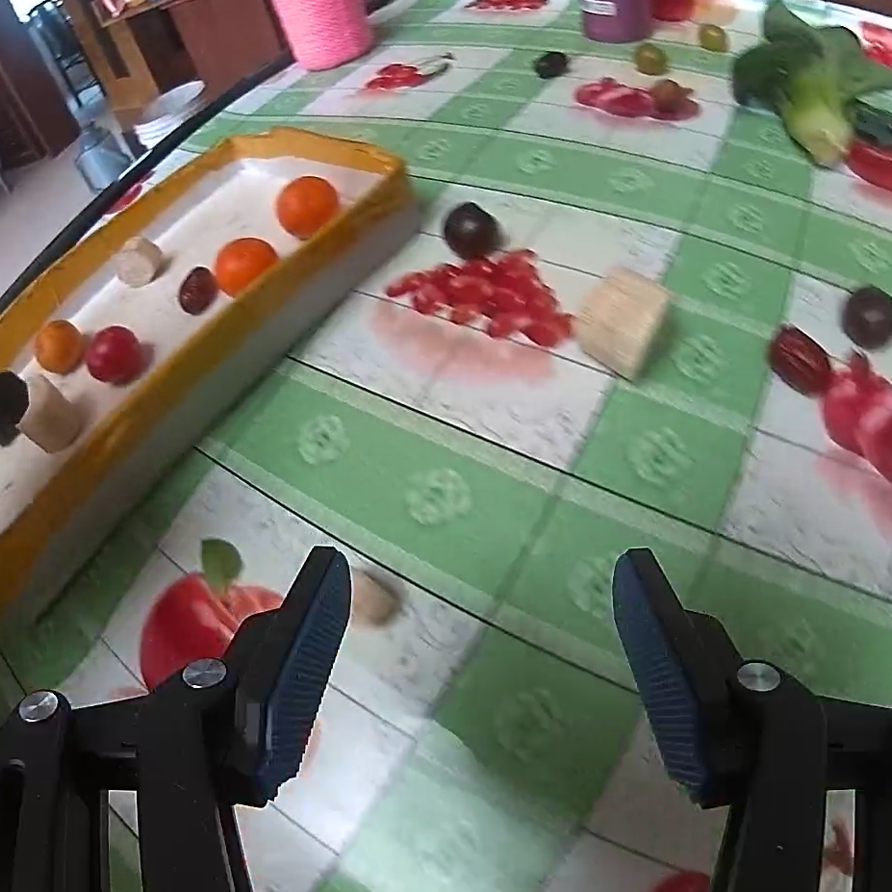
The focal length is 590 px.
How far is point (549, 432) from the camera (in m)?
0.221
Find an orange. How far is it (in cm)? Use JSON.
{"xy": [305, 205], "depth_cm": 29.2}
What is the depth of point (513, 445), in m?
0.220
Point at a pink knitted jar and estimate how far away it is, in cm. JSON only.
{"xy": [321, 13], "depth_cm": 43.1}
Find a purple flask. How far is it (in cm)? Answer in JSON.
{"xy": [604, 5], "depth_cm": 39.5}
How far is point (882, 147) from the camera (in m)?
0.296
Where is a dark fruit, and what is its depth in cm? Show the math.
Location: (471, 231)
Opposite edges: (450, 211), (491, 253)
Apparent size = √((491 - 450)² + (253 - 211)²) = 59 px
Actual size ≈ 2.8 cm
Distance = focal length × actual size / apparent size = 590 × 2.8 / 59 = 28.0 cm
